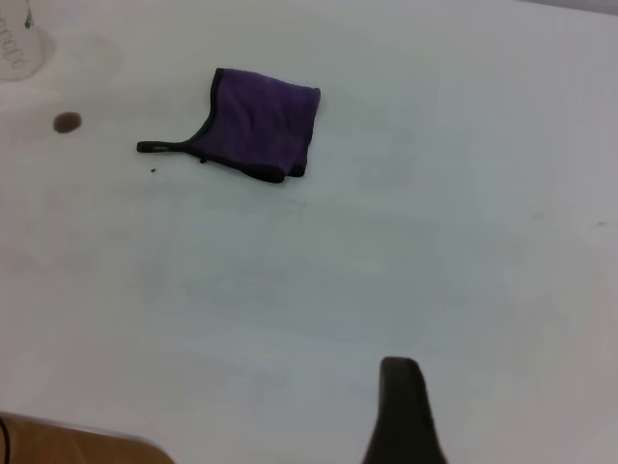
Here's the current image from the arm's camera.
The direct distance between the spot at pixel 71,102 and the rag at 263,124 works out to 200 mm.
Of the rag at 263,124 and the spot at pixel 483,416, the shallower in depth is the spot at pixel 483,416.
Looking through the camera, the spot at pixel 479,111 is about 621 mm away.
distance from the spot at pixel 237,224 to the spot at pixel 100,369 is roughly 169 mm
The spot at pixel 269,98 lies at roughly 611 mm from the camera.
